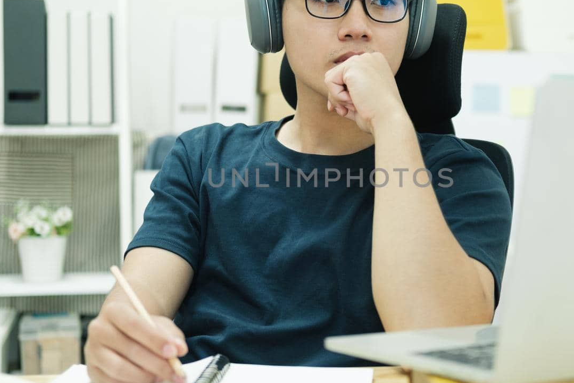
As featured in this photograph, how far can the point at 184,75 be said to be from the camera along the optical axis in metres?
2.26

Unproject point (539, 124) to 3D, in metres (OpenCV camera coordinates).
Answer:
(0.14, -0.04, 0.39)

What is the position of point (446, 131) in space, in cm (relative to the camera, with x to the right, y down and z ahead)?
(26, -10, 113)

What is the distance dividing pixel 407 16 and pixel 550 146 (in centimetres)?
68

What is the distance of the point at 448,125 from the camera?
3.70ft

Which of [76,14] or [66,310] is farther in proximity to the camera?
[66,310]

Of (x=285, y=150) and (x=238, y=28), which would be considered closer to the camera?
(x=285, y=150)

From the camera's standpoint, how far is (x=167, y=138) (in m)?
2.13

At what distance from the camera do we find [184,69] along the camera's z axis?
2267 millimetres

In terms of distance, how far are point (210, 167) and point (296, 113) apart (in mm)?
177

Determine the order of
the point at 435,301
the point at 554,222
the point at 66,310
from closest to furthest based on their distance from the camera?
the point at 554,222, the point at 435,301, the point at 66,310

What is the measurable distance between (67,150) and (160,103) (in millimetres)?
427

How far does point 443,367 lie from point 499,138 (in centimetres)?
190

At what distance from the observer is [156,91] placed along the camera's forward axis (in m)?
2.49

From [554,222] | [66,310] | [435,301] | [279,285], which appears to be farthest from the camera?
[66,310]

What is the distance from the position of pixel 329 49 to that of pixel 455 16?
0.71 ft

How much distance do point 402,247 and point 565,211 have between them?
1.28ft

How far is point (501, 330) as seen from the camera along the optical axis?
0.42 meters

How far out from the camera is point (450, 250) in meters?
0.80

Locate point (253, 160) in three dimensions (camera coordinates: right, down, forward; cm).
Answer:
(-5, -5, 109)

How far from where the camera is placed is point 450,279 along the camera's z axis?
79 cm

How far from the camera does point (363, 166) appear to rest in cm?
105

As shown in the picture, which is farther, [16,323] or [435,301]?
[16,323]
